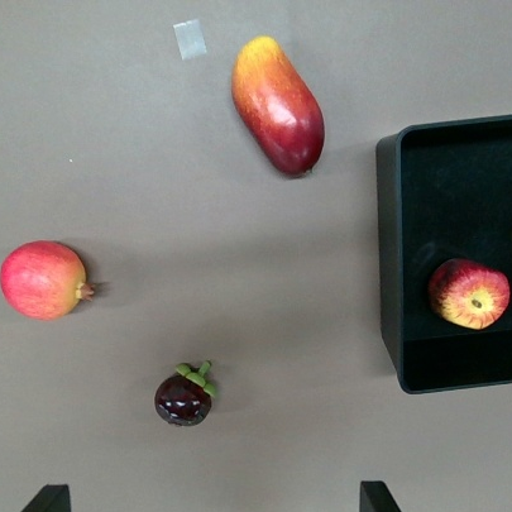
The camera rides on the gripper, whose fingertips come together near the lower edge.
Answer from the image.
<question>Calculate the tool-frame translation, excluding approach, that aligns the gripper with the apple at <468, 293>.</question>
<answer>right: 218 millimetres; up: 50 millimetres</answer>
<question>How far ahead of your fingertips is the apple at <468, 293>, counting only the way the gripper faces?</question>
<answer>305 millimetres</answer>
